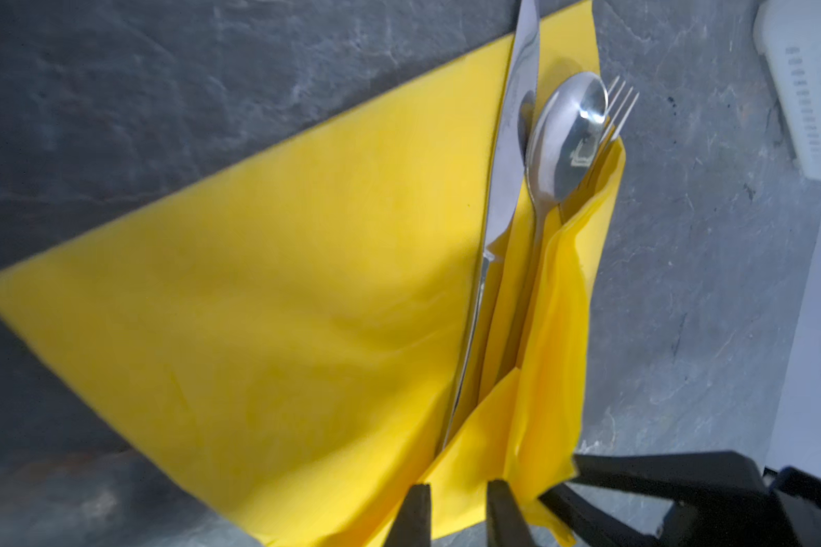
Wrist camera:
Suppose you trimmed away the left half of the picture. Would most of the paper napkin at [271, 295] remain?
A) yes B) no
B

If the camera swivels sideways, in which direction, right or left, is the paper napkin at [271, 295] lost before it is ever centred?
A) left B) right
B

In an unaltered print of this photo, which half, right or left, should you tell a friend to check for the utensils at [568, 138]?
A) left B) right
B

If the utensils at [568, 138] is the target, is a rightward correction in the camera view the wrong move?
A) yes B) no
B

